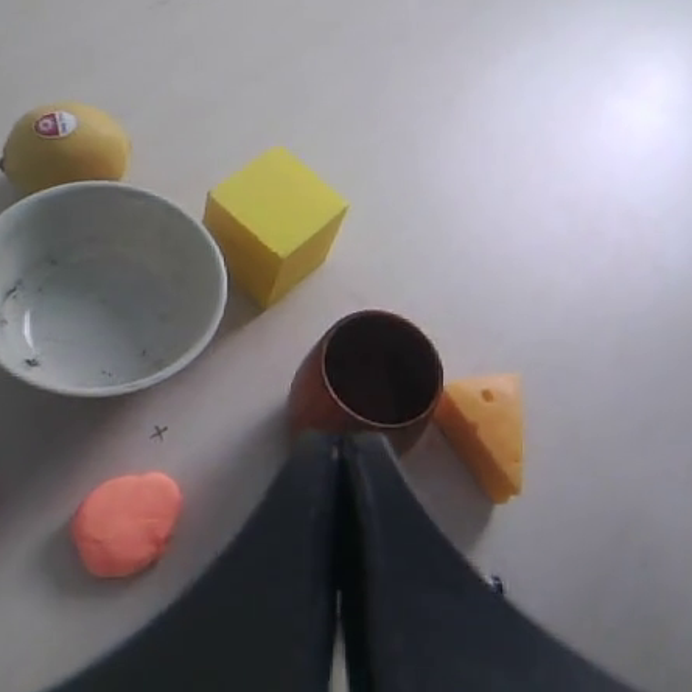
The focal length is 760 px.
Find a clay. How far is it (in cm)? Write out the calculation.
Position in the image: (126, 521)
Edge pixels: (112, 478), (146, 568)
Apparent size = sqrt((146 - 112)**2 + (568 - 478)**2) = 96 px
True size ~ 4.7 cm
Distance = focal length * true size / apparent size = 760 * 4.7 / 96 = 37.2 cm
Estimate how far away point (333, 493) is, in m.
0.096
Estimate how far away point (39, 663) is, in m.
0.351
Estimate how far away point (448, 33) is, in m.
0.663
